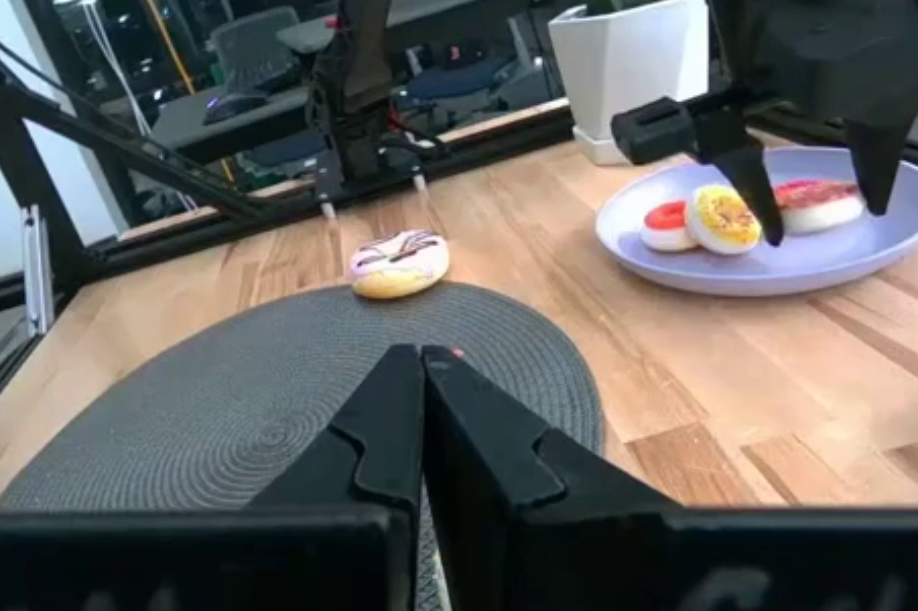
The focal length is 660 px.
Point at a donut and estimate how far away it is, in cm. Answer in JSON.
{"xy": [399, 264], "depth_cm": 49.5}
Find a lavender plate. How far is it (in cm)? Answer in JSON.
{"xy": [823, 258], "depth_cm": 39.0}
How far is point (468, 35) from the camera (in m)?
1.189
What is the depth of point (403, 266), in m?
0.493
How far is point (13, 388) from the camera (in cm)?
57.5
